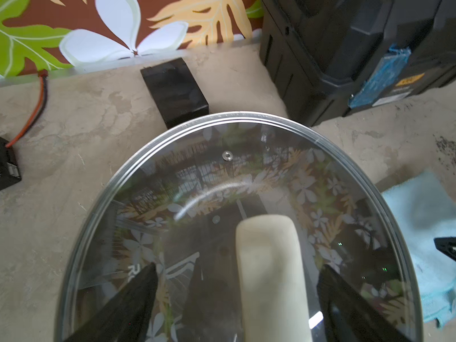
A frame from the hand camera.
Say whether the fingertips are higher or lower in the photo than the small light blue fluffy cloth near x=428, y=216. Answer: Lower
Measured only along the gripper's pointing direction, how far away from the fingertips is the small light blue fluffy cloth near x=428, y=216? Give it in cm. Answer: ~16.4 centimetres
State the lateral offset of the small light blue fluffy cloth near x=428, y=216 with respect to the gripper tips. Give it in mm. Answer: 286 millimetres right
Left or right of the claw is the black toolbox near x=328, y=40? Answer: Right
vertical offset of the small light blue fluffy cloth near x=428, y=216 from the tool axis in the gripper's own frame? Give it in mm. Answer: 104 millimetres down
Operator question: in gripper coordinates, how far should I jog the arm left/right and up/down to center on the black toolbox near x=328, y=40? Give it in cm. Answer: 10.1 centimetres right, 11.1 centimetres up
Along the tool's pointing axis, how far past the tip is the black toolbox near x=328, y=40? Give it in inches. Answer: ~7.6 inches
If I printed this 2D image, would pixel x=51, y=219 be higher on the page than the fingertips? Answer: Yes
